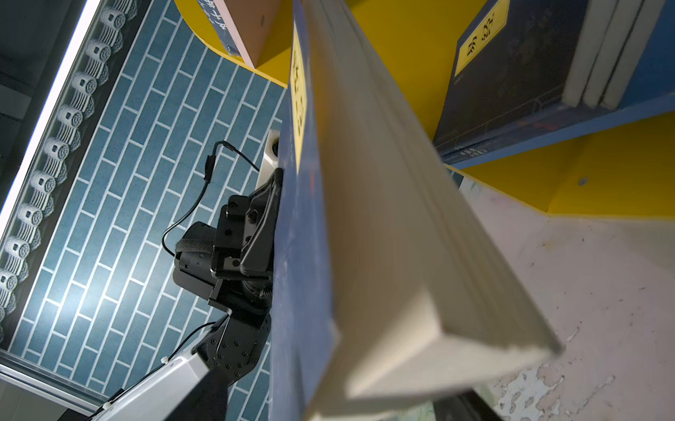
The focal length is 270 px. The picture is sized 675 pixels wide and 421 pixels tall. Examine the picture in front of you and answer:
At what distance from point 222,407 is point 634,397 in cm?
29.7

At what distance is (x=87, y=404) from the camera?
0.59m

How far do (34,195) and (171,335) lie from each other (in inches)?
17.37

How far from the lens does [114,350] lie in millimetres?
618

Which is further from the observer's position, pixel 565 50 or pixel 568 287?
pixel 568 287

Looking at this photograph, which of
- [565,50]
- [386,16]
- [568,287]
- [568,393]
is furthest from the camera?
[386,16]

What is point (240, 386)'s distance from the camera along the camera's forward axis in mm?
637

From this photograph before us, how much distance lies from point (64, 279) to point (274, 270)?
747mm

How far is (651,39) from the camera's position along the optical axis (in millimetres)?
156

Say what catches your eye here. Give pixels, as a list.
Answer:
- covers (371, 220)

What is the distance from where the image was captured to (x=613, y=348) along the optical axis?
236 millimetres

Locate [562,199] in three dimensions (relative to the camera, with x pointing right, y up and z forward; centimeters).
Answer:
(26.5, 1.2, 34.1)

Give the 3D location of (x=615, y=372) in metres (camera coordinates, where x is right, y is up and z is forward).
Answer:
(0.224, -0.123, 0.229)

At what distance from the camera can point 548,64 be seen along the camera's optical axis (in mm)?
176

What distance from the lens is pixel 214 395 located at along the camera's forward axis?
3.09 inches

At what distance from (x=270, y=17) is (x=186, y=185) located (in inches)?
18.10

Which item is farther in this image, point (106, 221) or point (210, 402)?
point (106, 221)

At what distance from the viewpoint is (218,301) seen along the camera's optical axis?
0.929 feet
